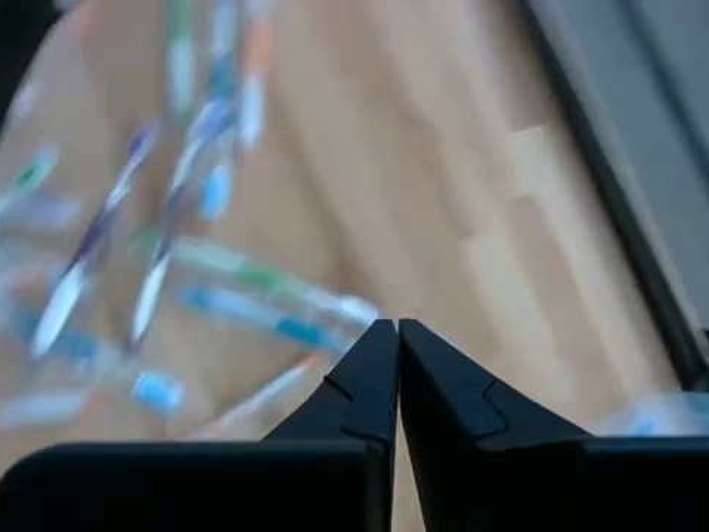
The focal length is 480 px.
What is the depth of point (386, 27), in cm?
40.8
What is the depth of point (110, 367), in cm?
32.4
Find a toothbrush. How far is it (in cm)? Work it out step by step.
Pixel: (83, 265)
Endpoints: (34, 357), (153, 126)
Size in pixels = √((153 - 34)² + (357 - 126)²) = 260 px
Physical size ≈ 18.0 cm
Depth = focal length · physical size / size in pixels = 480 · 18.0 / 260 = 33.2 cm
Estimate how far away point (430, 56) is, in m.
0.412
